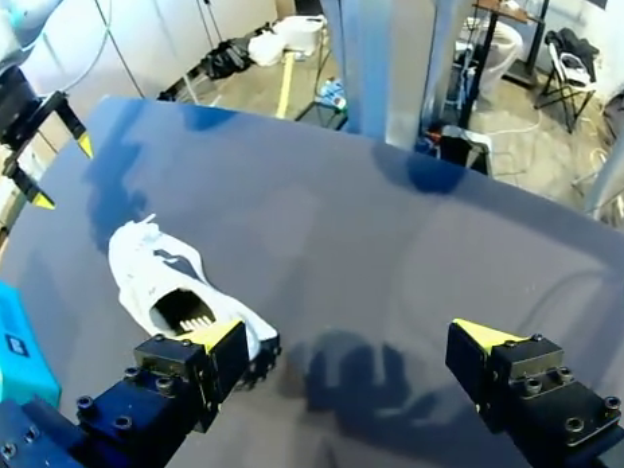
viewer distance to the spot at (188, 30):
175.1 cm.
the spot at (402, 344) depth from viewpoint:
28.2 cm.
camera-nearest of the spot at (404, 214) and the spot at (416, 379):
The spot at (416, 379).
